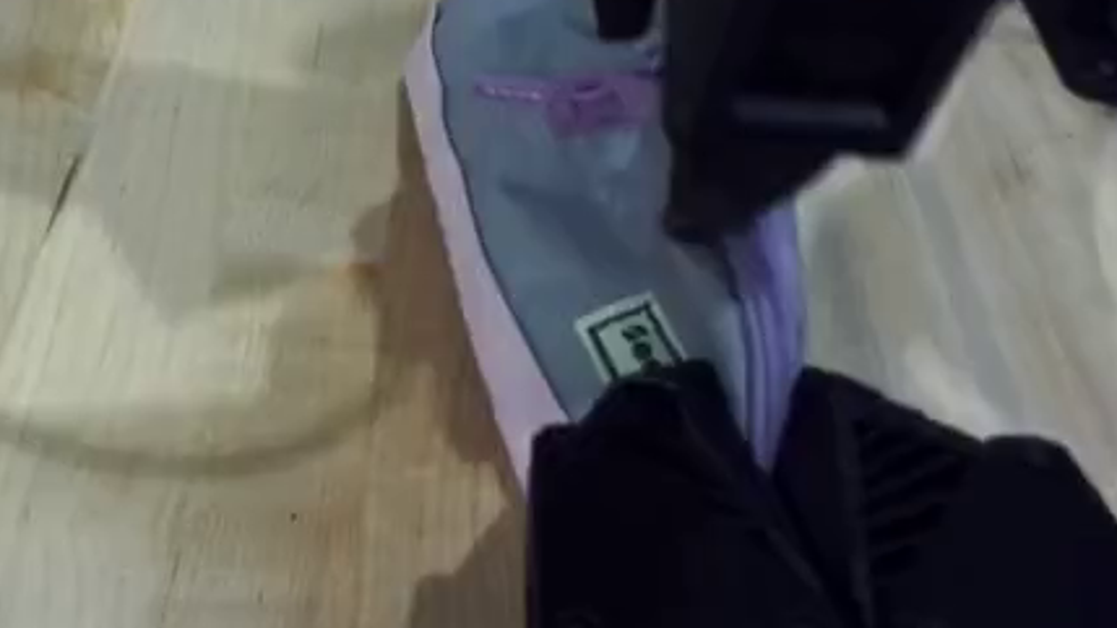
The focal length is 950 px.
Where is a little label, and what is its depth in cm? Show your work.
Pixel: (631, 334)
Edge pixels: (590, 353), (668, 322)
Span in pixels = √((668 - 590)² + (353 - 322)²) = 84 px
True span ≈ 1.9 cm
Distance = focal length · true span / span in pixels = 950 · 1.9 / 84 = 21.5 cm
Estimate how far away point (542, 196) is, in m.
0.23
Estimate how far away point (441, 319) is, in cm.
26.9
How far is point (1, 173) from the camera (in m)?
0.26
